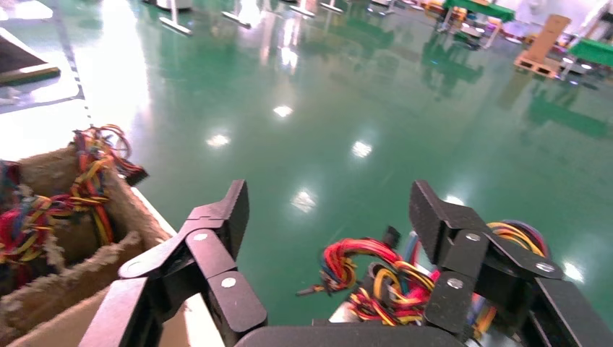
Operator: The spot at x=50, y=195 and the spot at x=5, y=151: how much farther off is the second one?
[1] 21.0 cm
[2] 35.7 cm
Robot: [2] 35.7 cm
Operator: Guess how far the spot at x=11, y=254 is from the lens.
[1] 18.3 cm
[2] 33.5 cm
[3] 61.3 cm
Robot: [2] 33.5 cm
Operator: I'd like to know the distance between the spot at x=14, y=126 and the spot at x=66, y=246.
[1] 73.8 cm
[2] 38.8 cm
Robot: [1] 73.8 cm
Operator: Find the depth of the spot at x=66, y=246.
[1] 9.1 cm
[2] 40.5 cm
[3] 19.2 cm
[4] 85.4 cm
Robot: [2] 40.5 cm
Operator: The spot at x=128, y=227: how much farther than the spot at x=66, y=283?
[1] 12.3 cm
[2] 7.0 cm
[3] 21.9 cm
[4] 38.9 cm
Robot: [2] 7.0 cm
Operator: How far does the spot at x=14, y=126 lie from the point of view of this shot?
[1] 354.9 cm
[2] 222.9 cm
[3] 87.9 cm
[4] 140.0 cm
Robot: [3] 87.9 cm
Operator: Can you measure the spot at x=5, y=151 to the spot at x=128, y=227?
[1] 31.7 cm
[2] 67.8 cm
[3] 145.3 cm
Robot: [2] 67.8 cm
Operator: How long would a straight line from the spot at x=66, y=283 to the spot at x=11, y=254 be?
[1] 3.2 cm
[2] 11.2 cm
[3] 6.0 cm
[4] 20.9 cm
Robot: [3] 6.0 cm
